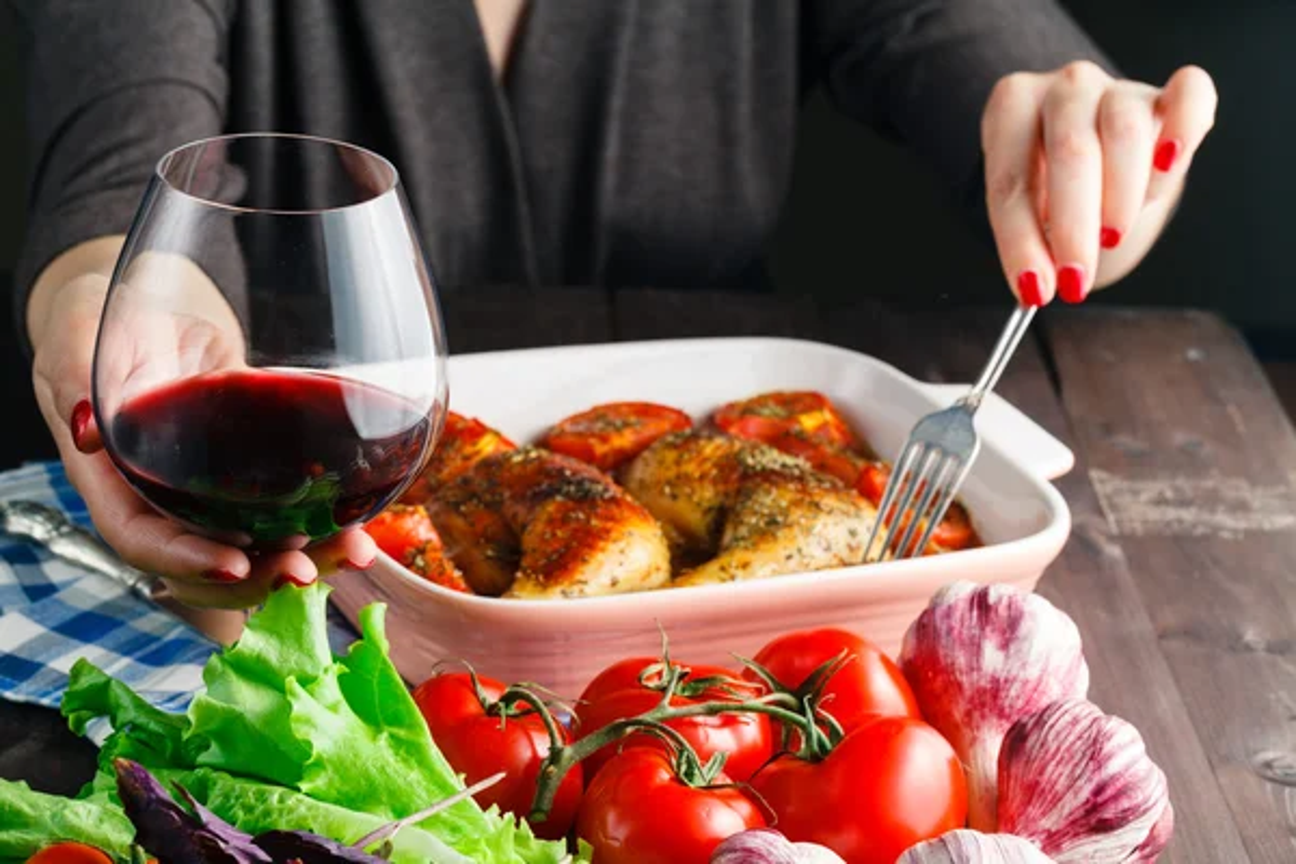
Prompt: Width of the wine glass please. Answer in mm. A rough figure will do.
Response: 101 millimeters

Prompt: Width of the fork please. Answer in mm. A rough figure will do.
Response: 27 millimeters

Prompt: what is distance of the fork to the camera
Answer in mm. A rough figure will do.
Response: 956 millimeters

Prompt: Estimate the true distance between the roasted chicken piece at x=746, y=508 and the fork at x=938, y=456. Answer in mm. A rough figure will do.
Response: 79 millimeters

Prompt: Estimate how far the wine glass at x=271, y=342 lies from the pink ceramic baking dish at x=731, y=605 in the physical scene. Answer in mm. A rough figure will do.
Response: 197 millimeters

